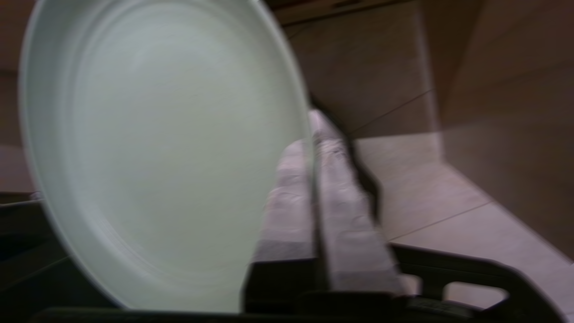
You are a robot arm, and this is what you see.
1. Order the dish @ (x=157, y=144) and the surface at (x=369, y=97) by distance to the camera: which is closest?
dish @ (x=157, y=144)
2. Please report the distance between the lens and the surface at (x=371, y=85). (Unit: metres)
0.808
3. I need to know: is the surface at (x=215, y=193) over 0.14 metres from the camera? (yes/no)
Yes.
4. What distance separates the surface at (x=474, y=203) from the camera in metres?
0.777
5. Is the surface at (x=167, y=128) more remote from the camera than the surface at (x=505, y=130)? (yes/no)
No.
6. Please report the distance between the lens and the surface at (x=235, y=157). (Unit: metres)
0.170
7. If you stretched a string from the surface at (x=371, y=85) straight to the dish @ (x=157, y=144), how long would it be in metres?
0.727
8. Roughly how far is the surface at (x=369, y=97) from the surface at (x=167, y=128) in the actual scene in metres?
0.722
